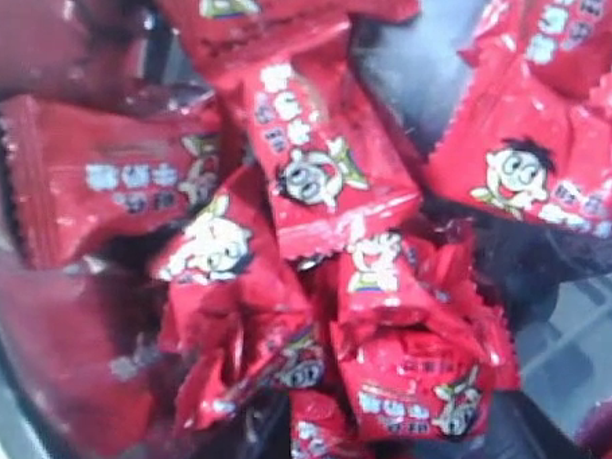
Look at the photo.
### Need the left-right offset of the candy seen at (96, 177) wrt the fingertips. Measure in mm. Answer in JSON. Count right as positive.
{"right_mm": -48}

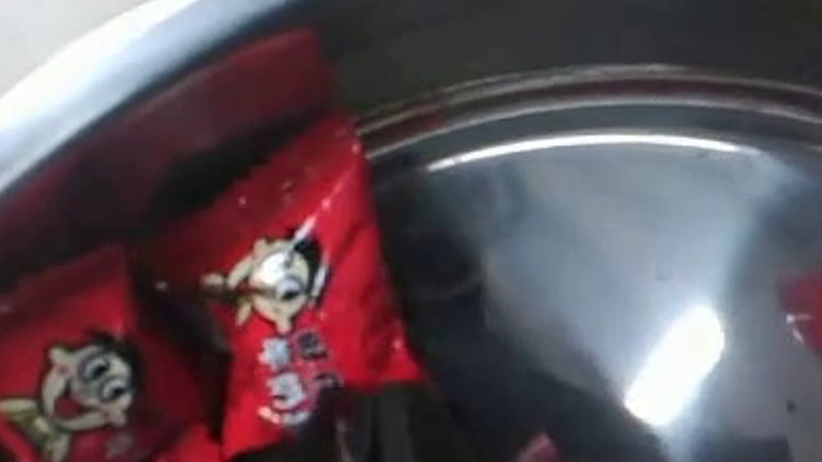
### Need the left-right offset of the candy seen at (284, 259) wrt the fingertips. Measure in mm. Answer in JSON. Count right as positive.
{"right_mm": -11}

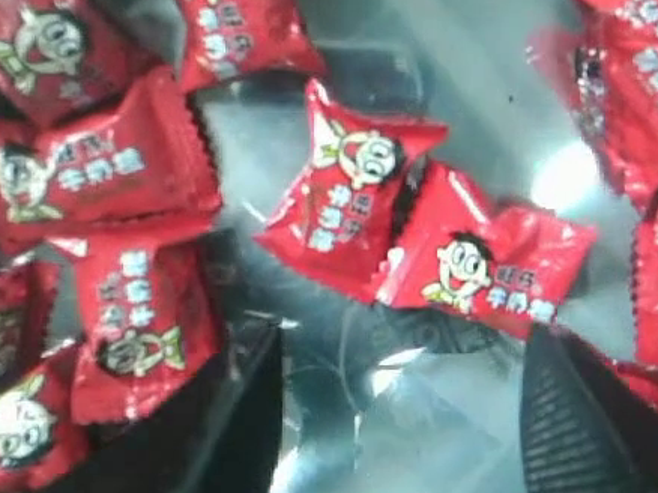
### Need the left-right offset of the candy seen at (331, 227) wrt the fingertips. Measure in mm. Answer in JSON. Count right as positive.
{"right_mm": -15}

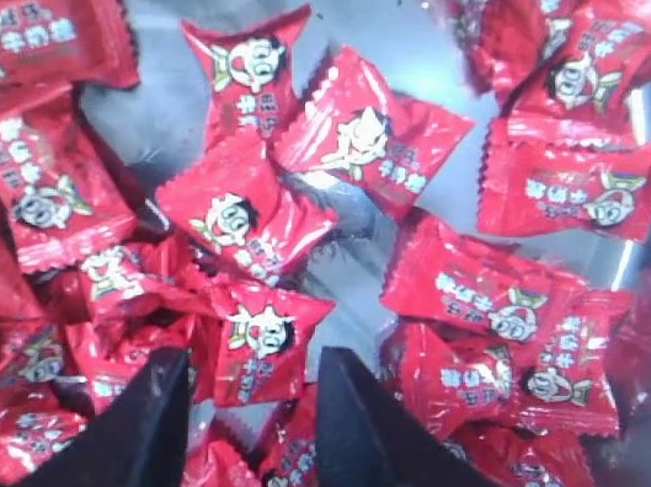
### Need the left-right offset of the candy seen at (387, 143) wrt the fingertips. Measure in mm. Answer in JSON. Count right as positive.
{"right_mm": 29}

